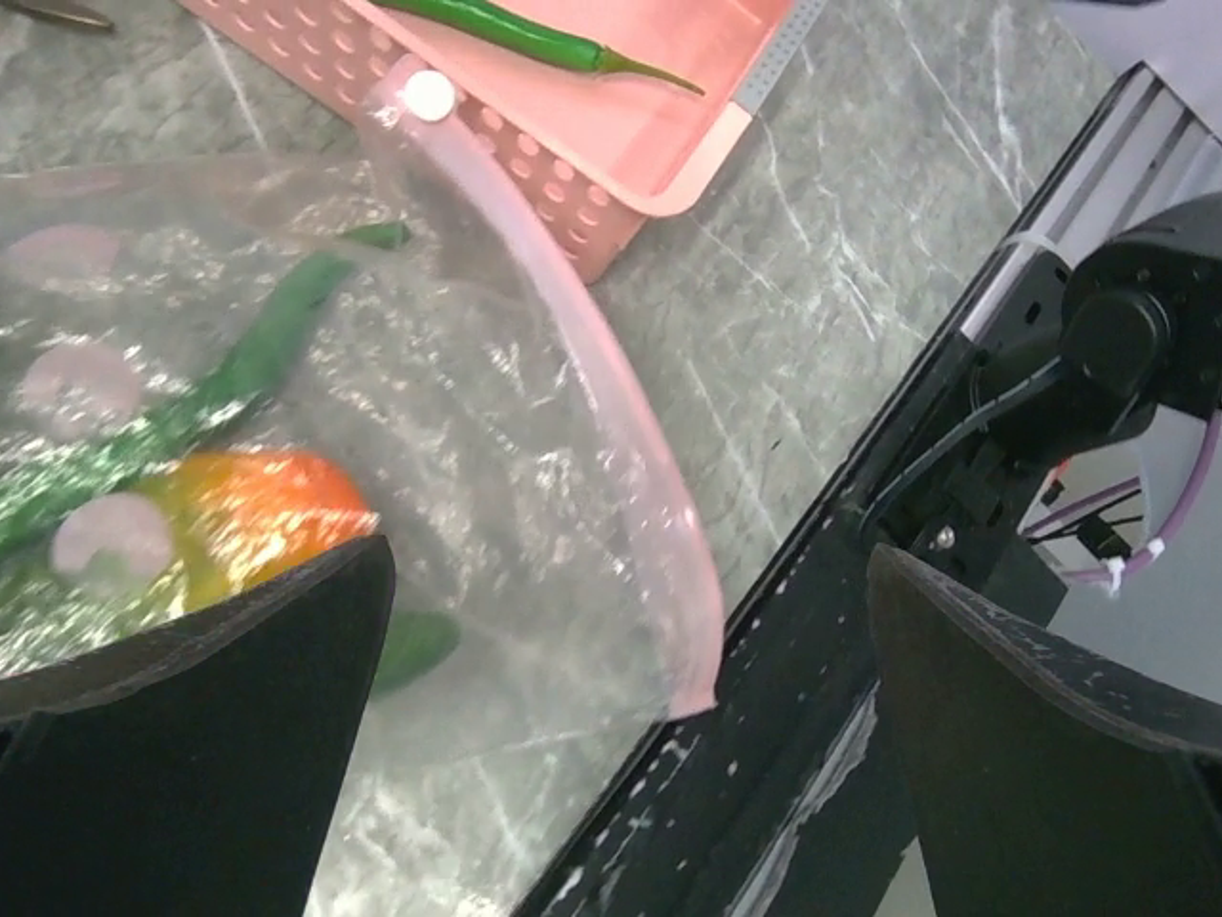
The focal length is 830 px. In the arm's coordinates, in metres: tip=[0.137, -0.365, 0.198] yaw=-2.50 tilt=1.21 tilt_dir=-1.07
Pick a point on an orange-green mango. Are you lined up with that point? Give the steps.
Orange-green mango: pixel (245, 518)
Where the gripper would land if it went straight down: (469, 640)
Offset right in the image ≈ -0.075 m
Offset up in the image ≈ 0.022 m
Image right, in the arm's axes = (cos(yaw), sin(yaw)) = (cos(-2.50), sin(-2.50)) = (-0.801, -0.598)
Image up, in the arm's axes = (-sin(yaw), cos(yaw)) = (0.598, -0.801)
Move = offset right × image right + offset up × image up = -0.075 × (-0.801, -0.598) + 0.022 × (0.598, -0.801) = (0.073, 0.027) m
New position = tip + move = (0.137, -0.365) + (0.073, 0.027) = (0.210, -0.338) m
Distance to move = √(0.073² + 0.027²) = 0.078 m
Lined up (within 0.02 m)? 0.078 ≥ 0.02, so no
